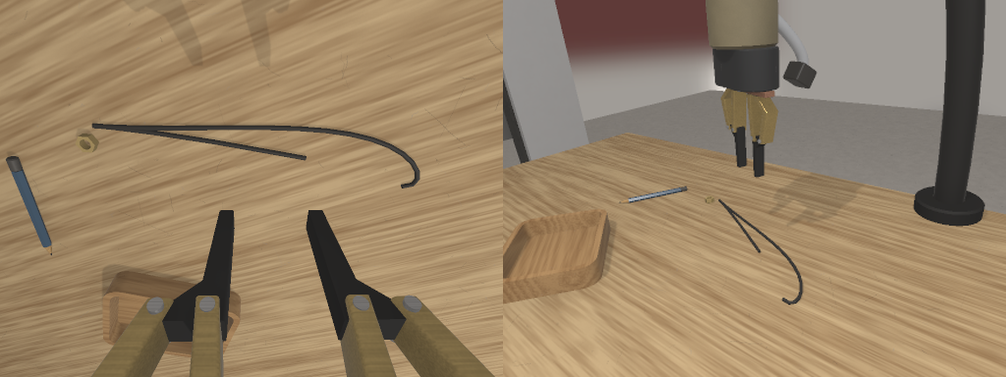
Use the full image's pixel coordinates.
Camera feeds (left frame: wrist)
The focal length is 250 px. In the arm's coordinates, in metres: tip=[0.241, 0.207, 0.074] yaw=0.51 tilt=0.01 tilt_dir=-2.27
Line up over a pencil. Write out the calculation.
Pencil: at (29, 202)
Where the gripper would land: (263, 141)
Offset right in the image ≈ -0.207 m
Offset up in the image ≈ -0.055 m
Image right, in the arm's axes = (cos(yaw), sin(yaw)) = (cos(0.51), sin(0.51)) = (0.873, 0.488)
Image up, in the arm's axes = (-sin(yaw), cos(yaw)) = (-0.488, 0.873)
Move = offset right × image right + offset up × image up = -0.207 × (0.873, 0.488) + (-0.055) × (-0.488, 0.873) = (-0.154, -0.149) m
Goal = tip + move = (0.241, 0.207) + (-0.154, -0.149) = (0.087, 0.058) m
Length of the move = √((-0.154)² + (-0.149)²) = 0.214 m
Already lined up (within 0.02 m)? 0.214 ≥ 0.02, so no
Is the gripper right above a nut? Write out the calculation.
Nut: at (83, 145)
Where the gripper would land: (263, 141)
Offset right in the image ≈ -0.141 m
Offset up in the image ≈ -0.002 m
Image right, in the arm's axes = (cos(yaw), sin(yaw)) = (cos(0.51), sin(0.51)) = (0.873, 0.488)
Image up, in the arm's axes = (-sin(yaw), cos(yaw)) = (-0.488, 0.873)
Move = offset right × image right + offset up × image up = -0.141 × (0.873, 0.488) + (-0.002) × (-0.488, 0.873) = (-0.122, -0.071) m
Goal = tip + move = (0.241, 0.207) + (-0.122, -0.071) = (0.119, 0.136) m
Length of the move = √((-0.122)² + (-0.071)²) = 0.141 m
Lined up (within 0.02 m)? 0.141 ≥ 0.02, so no
